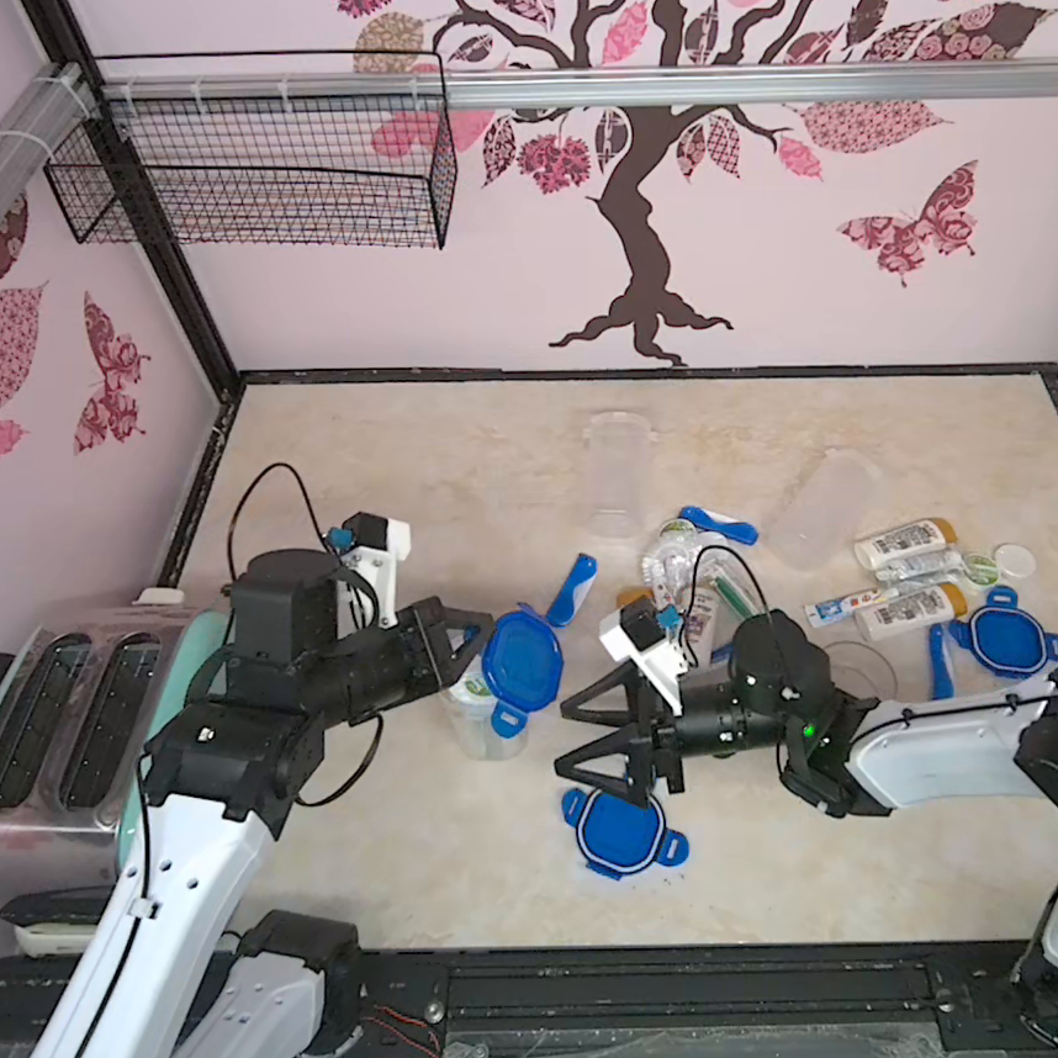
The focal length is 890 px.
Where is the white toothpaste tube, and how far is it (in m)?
(818, 613), 0.996 m
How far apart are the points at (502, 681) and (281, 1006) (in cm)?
26.5
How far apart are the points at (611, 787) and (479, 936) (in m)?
0.222
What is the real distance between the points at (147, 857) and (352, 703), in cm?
16.5
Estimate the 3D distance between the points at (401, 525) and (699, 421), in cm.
56.6
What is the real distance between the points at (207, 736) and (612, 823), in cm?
45.3
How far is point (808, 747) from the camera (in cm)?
70.8
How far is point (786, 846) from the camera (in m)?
0.844
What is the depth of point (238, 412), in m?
1.210
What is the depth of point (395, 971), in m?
0.767
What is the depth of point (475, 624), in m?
0.734
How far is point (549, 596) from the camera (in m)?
1.015
